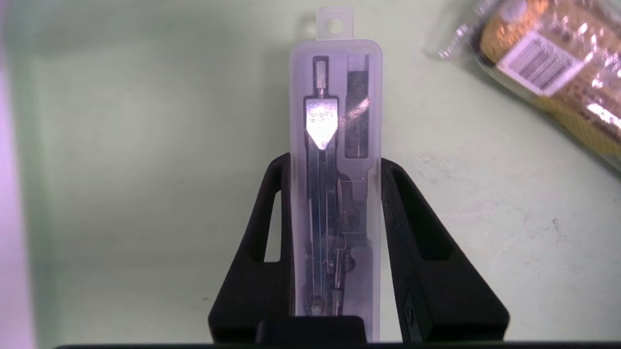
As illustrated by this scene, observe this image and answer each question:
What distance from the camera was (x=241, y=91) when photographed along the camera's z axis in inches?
6.40

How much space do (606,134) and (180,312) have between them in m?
0.218

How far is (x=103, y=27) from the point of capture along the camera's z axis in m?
0.167

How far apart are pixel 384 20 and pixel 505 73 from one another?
63 mm

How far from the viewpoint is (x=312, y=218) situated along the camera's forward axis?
5.77 inches

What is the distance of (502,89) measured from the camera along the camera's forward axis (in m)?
0.154

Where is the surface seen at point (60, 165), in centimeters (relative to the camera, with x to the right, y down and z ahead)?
(-13.7, -0.6, 17.0)

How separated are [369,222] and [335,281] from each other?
33 mm

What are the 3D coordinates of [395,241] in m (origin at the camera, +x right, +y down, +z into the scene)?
(0.030, 0.023, 0.110)

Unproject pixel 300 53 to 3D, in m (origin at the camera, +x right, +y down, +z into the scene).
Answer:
(-0.004, -0.055, 0.139)

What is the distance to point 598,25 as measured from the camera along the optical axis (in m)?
0.119

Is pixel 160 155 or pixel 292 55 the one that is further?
pixel 160 155

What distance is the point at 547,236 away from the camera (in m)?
0.154

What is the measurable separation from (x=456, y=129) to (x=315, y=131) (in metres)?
0.072

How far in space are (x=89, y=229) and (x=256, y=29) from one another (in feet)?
0.462

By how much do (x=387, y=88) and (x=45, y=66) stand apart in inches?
7.28

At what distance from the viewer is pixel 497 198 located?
15.5 centimetres

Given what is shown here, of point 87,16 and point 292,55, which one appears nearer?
point 292,55

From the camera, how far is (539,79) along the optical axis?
12.9 cm

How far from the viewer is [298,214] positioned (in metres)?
0.147

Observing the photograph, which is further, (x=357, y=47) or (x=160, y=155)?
(x=160, y=155)
